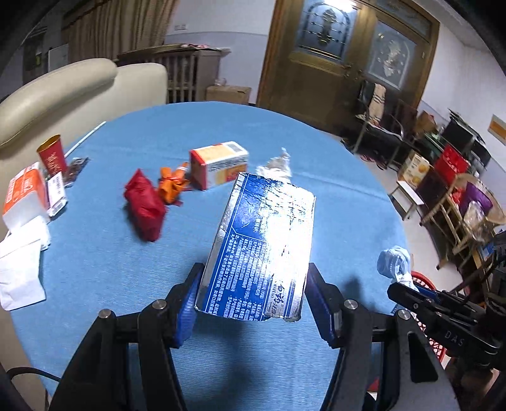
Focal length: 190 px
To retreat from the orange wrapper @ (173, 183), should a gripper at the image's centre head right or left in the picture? right
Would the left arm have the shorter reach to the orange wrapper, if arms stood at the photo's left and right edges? yes
